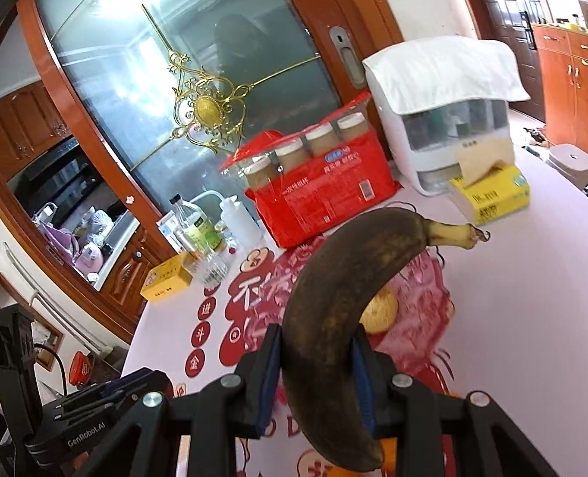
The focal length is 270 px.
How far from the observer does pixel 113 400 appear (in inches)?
4.96

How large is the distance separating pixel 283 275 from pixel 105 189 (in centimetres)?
238.4

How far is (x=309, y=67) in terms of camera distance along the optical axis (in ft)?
1.68

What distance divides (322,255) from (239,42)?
1.995 ft

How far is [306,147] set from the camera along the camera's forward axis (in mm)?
479

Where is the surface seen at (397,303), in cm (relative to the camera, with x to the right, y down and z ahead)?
(14.2, 8.8, 33.4)

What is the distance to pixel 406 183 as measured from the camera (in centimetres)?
55.1

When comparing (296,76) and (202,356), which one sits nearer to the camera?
(202,356)

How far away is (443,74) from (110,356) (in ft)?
6.08

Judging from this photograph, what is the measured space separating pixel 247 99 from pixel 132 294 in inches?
54.34

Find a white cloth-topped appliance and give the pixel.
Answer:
[439,107]

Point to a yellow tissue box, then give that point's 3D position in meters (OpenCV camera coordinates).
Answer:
(493,198), at (0.323, -0.074, 0.338)

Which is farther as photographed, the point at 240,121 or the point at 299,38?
the point at 240,121

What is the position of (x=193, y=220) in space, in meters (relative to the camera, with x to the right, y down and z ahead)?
(-0.257, -0.048, 0.642)

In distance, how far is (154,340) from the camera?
56.4 cm

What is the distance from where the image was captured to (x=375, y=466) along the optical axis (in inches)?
3.25

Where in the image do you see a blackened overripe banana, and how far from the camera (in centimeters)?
[340,323], 9.8 centimeters

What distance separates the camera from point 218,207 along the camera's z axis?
679 millimetres

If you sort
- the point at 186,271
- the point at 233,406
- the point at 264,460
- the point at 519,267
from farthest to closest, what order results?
the point at 186,271 > the point at 519,267 > the point at 264,460 > the point at 233,406

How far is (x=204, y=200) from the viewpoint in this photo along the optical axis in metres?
0.67
